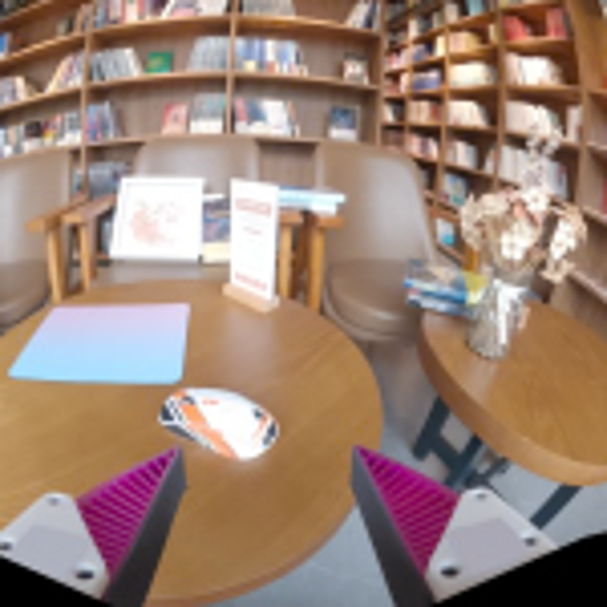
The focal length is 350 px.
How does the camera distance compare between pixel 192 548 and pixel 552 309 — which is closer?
pixel 192 548

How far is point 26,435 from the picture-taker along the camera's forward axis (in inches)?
11.07

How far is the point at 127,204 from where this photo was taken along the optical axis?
1022 millimetres

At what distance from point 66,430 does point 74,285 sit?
3.256 feet

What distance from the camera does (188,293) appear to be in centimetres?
63.2

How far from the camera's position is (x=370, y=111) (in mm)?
1946

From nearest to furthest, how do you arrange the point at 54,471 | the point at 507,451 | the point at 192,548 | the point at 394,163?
the point at 192,548
the point at 54,471
the point at 507,451
the point at 394,163

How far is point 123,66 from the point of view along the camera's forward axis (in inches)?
57.38

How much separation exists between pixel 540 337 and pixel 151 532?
77.2cm

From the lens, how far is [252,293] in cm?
62.1

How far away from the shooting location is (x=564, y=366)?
1.756ft

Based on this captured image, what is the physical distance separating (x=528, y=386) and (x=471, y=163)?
2.710 m

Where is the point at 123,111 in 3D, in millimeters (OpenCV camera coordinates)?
(-1109, -1249, 1797)

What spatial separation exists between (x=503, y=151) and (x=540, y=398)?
7.208 ft

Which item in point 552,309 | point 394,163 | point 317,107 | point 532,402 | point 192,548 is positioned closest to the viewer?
point 192,548

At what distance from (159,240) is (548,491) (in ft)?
4.946

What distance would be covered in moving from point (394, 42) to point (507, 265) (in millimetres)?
4367

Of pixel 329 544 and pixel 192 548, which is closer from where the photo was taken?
pixel 192 548

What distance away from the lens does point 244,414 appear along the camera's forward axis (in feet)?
1.104

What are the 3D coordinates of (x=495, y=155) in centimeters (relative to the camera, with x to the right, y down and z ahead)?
(138.1, -104.7, 207.4)

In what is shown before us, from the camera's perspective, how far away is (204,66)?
5.177 feet

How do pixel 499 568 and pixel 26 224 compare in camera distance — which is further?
pixel 26 224

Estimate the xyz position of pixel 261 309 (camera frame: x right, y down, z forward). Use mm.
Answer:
(-72, 10, 601)
